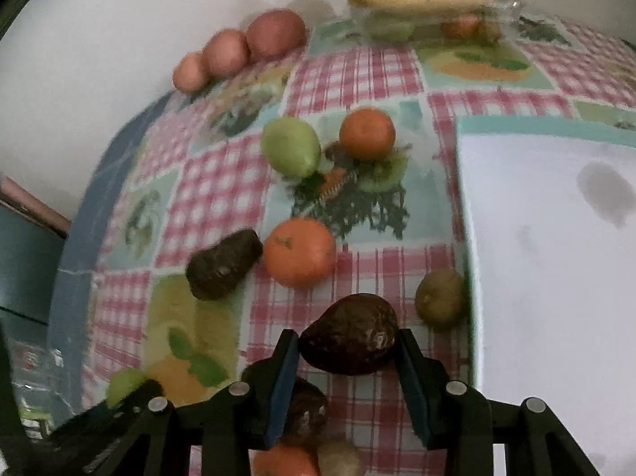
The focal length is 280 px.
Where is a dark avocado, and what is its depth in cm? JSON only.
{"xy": [354, 335], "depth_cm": 9.7}
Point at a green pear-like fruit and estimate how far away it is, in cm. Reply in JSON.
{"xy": [289, 140], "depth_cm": 16.2}
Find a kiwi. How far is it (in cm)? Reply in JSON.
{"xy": [441, 299], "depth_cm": 11.5}
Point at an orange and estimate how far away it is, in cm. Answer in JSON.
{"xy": [366, 130], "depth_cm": 15.3}
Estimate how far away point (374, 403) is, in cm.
12.8
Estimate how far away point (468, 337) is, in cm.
12.5
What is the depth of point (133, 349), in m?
0.194
